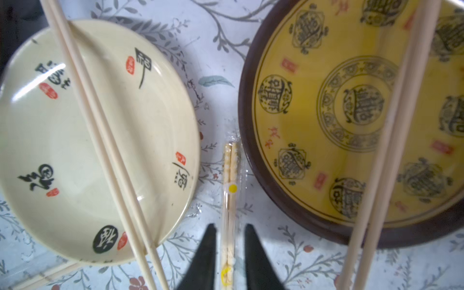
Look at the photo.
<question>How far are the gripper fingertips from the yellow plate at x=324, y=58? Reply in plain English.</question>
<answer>Something like 5 inches.</answer>
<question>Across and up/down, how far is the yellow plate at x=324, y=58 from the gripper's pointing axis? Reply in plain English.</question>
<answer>It's 2 inches to the right and 3 inches up in the gripper's frame.</answer>
